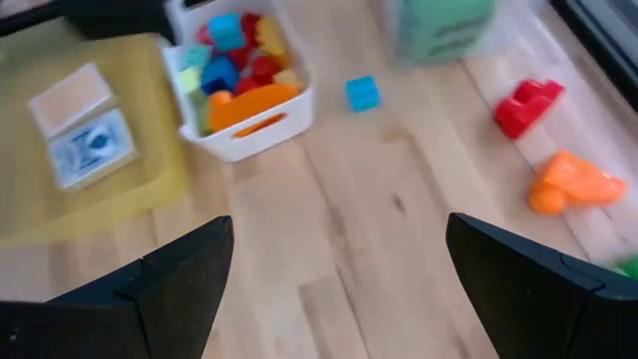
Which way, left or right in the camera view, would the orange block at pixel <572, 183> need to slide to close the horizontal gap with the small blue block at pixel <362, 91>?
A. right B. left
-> B.
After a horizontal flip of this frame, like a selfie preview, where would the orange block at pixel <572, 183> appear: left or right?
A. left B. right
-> A.
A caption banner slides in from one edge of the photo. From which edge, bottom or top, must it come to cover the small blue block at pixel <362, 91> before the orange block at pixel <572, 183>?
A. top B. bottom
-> A.
